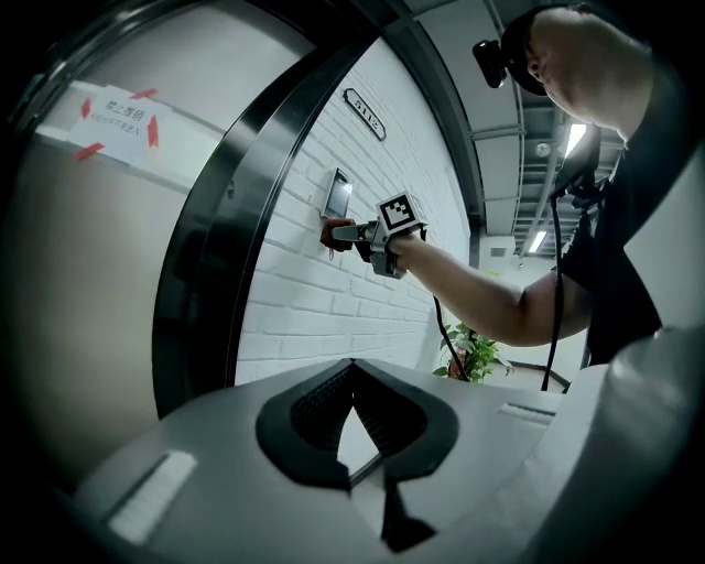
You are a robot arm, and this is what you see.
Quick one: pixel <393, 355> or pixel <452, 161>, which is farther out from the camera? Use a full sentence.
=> Depth comparison of pixel <452, 161> and pixel <393, 355>: the farther is pixel <452, 161>.
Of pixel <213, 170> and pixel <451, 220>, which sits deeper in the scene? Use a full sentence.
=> Between pixel <451, 220> and pixel <213, 170>, the one that lies farther from the camera is pixel <451, 220>.
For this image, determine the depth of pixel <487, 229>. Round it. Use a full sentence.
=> The distance from the camera to pixel <487, 229> comes out to 122 inches.
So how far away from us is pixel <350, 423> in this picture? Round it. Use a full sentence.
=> The distance from the camera to pixel <350, 423> comes out to 23 inches.
